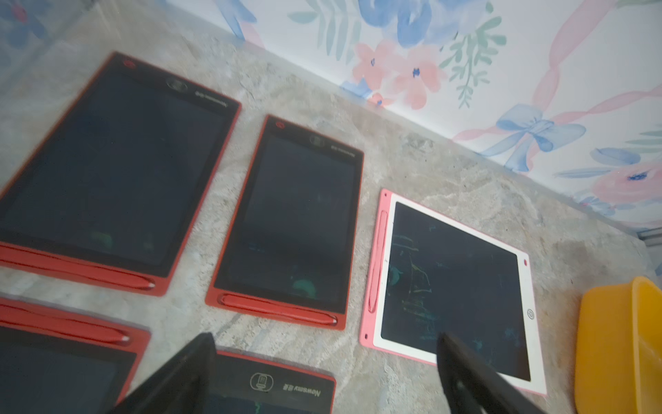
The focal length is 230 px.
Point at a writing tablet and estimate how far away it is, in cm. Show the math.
Position in the image: (283, 268)
Opposite edges: (273, 318), (331, 138)
Size in the image = √((331 − 273)² + (318 − 138)²) = 189 px
Physical size ≈ 22.1 cm
Depth = focal length × physical size / size in the image = 230 × 22.1 / 189 = 26.9 cm
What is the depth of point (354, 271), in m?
0.277
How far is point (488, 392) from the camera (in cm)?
6.5
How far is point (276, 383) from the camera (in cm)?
21.1
